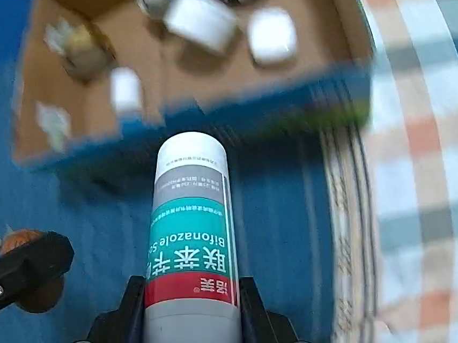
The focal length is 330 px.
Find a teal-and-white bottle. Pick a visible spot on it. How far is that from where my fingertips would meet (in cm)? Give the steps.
Where the fingertips would meet: pixel (203, 285), depth ~ 12.9 cm
Teal-and-white bottle: pixel (191, 244), depth ~ 10.9 cm
Ahead = object depth - fingertip depth = 10.9 - 12.9 = -2.0 cm
Right of the fingertips ~ -0.4 cm
Down from the fingertips ~ -2.0 cm
Total distance = sqrt(ahead**2 + right**2 + down**2) = sqrt((-2.0)**2 + (-0.4)**2 + (-2.0)**2) = 2.9 cm
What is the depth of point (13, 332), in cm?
34.1
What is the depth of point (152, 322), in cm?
9.9
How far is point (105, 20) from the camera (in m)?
0.359
